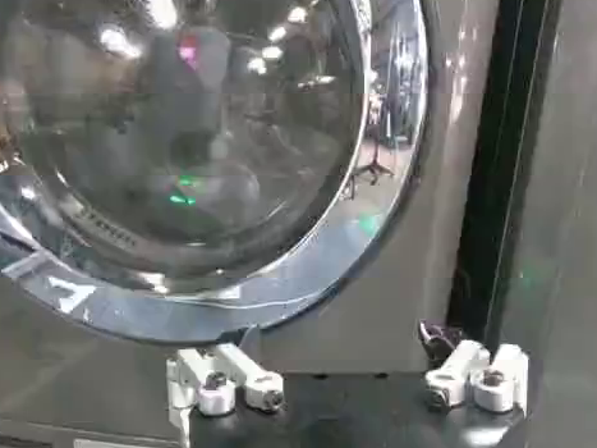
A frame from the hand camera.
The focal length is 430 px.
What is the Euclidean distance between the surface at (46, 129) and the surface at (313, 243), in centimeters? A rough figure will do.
around 34 cm
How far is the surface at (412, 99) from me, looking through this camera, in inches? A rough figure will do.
around 18 in
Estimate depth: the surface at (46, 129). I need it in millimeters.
around 518 mm
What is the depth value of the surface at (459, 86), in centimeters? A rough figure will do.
around 48 cm
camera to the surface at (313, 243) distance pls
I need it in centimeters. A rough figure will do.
around 48 cm
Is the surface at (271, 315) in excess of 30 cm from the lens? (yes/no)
yes
